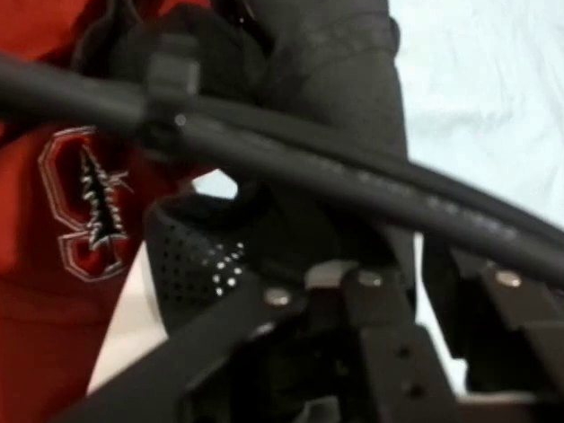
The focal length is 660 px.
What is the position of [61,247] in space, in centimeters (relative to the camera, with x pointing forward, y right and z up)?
(23.3, -7.8, -1.3)

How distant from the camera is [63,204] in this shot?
233 millimetres

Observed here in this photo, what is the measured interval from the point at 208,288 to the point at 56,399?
111 millimetres

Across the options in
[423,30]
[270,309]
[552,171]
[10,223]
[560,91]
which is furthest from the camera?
[560,91]

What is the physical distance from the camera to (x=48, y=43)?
24.4 centimetres

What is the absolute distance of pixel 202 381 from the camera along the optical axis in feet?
0.324

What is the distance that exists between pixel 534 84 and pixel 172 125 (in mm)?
748

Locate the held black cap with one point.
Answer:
(304, 19)

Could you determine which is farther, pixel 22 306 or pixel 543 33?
pixel 543 33

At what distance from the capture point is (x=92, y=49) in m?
0.249

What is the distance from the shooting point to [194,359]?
103mm

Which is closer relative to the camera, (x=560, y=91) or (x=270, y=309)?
(x=270, y=309)

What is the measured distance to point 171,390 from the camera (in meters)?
0.097

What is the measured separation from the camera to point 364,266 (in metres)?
0.136

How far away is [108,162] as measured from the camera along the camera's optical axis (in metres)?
0.249

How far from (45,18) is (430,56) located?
41.8 centimetres

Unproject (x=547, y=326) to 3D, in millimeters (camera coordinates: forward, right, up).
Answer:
(105, 42, -18)

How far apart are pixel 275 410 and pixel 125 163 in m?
0.157
